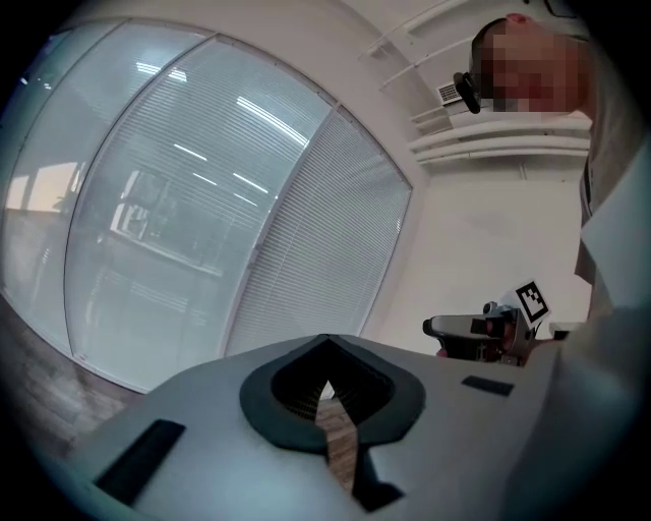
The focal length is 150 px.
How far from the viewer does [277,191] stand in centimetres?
78.2

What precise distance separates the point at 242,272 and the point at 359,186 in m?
0.995

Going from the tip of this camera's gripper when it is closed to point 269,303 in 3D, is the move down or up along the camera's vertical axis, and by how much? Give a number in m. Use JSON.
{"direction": "down", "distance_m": 0.202}

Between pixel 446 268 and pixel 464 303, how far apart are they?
1.218ft

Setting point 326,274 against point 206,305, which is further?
point 326,274

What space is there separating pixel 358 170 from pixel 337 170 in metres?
0.205

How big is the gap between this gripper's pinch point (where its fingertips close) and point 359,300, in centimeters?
122.5

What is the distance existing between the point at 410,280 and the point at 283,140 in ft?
5.304

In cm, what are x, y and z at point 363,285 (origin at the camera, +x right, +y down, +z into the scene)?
(32.4, 20.8, 126.2)

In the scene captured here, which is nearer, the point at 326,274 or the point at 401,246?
the point at 326,274

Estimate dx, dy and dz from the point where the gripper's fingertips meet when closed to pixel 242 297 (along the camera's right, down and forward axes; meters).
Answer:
(-0.462, 0.150, 0.665)

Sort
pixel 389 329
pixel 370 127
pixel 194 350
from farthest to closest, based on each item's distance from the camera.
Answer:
pixel 389 329 → pixel 370 127 → pixel 194 350

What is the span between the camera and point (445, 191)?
1.446m

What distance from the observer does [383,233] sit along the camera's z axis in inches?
51.19

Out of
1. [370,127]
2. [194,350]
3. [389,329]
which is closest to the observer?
[194,350]

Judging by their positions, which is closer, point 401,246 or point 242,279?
point 242,279

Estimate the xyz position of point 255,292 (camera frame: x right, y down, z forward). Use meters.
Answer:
(-0.391, 0.179, 0.814)

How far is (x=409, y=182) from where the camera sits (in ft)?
4.563

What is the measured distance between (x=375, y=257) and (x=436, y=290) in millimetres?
679

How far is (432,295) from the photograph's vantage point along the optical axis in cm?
125.1

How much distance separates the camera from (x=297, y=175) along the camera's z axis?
2.748 ft

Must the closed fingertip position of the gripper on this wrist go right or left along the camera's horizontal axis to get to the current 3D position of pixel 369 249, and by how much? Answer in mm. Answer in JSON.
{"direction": "right", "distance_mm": 359}

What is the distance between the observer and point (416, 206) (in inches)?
59.58

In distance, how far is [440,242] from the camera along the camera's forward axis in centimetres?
134.5

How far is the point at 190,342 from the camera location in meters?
0.624

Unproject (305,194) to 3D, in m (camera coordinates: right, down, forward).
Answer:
(-0.119, -0.403, 0.888)

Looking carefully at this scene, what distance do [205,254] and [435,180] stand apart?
2402 mm
